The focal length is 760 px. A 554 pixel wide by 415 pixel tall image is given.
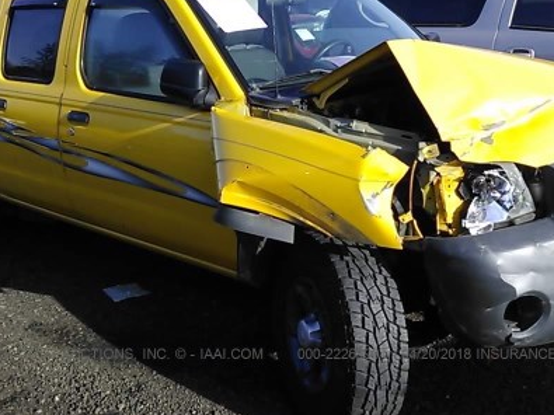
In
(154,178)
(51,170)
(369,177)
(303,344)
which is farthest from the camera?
(51,170)

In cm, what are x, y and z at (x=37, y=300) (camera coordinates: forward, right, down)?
(448, -139, 54)

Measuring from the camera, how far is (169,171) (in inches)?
138

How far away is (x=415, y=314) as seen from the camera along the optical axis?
3.78m

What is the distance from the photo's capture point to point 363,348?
2701mm

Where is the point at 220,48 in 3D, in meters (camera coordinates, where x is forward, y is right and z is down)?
(3.40, -0.25, -0.71)

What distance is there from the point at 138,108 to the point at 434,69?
1.51 m

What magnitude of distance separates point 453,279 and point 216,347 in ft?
5.46

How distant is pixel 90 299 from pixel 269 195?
6.54 feet

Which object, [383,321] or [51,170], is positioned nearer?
[383,321]

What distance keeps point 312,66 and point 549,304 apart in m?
1.69

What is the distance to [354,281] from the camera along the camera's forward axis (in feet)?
8.98

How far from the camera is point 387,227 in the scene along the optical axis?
2519mm

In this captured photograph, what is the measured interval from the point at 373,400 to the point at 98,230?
2002 millimetres

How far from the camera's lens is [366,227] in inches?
100

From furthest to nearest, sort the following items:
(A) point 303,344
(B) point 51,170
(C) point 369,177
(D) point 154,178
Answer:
(B) point 51,170 > (D) point 154,178 > (A) point 303,344 > (C) point 369,177

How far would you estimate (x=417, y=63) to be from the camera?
2.72 metres

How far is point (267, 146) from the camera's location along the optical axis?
2.85 metres

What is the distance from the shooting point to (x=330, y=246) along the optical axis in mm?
2821

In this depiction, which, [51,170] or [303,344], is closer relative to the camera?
[303,344]

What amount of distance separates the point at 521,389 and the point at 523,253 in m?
1.07

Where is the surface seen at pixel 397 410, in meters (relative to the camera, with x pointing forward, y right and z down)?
(2.84, 0.45, 0.75)

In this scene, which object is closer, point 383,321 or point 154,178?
point 383,321
